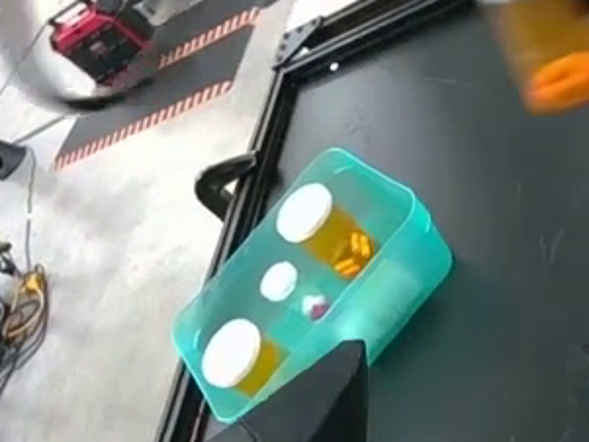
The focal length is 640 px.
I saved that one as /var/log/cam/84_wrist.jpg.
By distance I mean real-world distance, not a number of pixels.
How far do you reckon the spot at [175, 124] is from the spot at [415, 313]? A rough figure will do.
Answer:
I get 2.8 metres.
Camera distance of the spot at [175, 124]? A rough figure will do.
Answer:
Approximately 3.1 metres.
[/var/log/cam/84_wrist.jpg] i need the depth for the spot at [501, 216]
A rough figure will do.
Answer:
The depth is 0.4 metres.
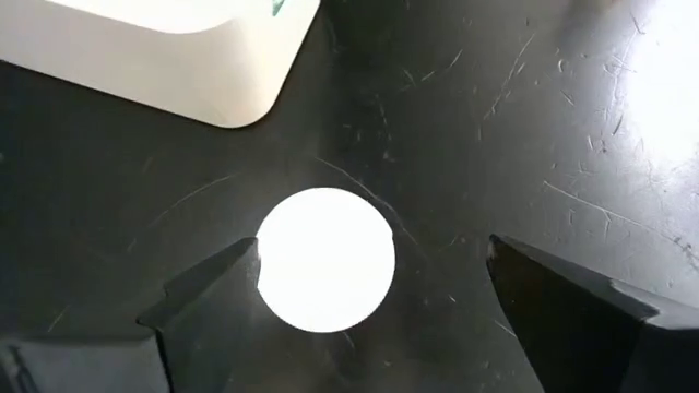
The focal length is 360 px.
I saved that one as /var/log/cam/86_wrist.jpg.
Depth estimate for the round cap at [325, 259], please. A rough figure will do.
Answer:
Approximately 0.1 metres.
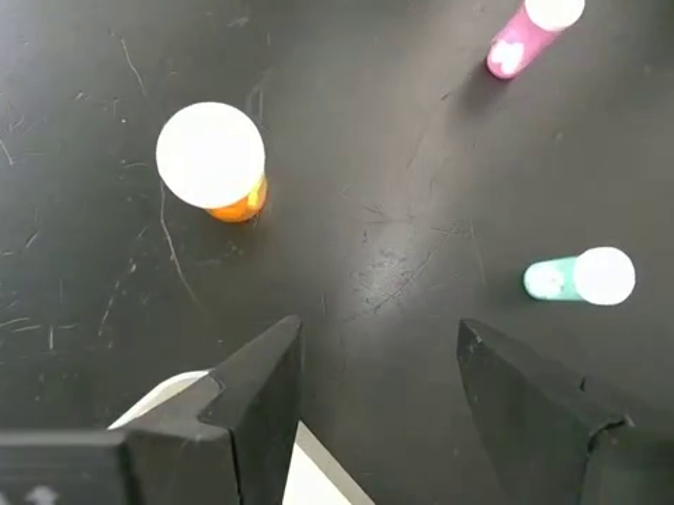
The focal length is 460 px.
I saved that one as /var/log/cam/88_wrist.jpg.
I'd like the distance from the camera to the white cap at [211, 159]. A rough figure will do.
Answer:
Depth: 0.2 metres.
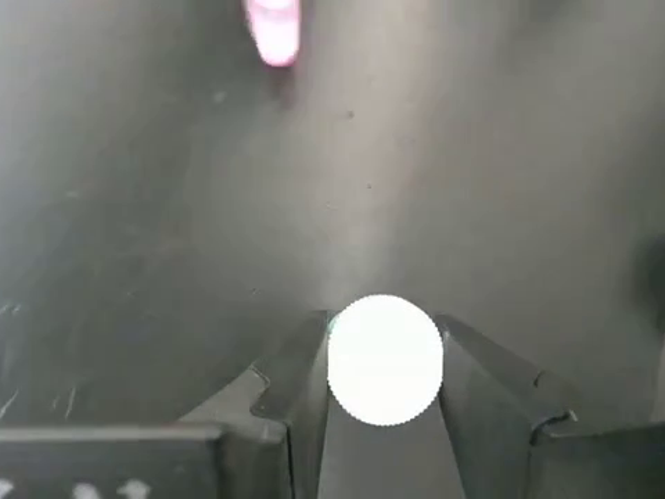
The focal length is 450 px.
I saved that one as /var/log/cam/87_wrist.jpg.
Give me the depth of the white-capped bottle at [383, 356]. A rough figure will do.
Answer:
About 0.1 metres.
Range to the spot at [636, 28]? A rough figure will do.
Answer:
About 0.3 metres from the camera.
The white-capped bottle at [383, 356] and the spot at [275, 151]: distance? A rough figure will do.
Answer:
About 0.2 metres.
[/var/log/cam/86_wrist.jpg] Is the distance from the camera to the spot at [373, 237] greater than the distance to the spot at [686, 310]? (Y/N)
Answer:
Y.
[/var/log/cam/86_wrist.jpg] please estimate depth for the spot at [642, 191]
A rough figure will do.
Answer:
Approximately 0.2 metres.
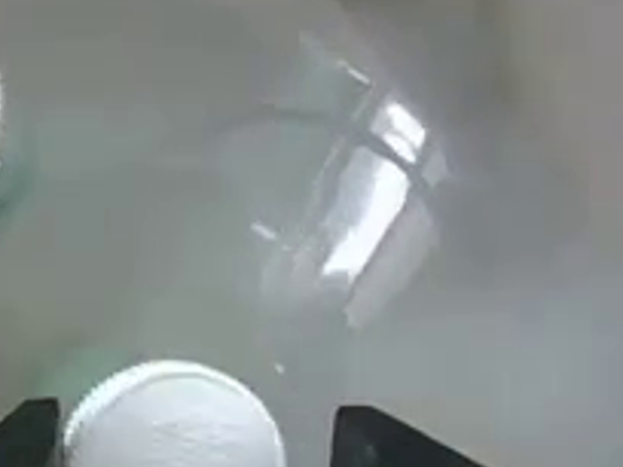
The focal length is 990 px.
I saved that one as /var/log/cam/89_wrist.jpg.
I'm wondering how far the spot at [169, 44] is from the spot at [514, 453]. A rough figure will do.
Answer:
About 0.1 metres apart.
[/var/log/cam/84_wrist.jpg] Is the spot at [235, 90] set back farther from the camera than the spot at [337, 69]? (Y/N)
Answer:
Y.
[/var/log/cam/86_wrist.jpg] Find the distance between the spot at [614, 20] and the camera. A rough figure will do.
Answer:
0.3 metres, roughly.
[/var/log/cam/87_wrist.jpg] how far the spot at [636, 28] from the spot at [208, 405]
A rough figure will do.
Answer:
Approximately 0.3 metres.
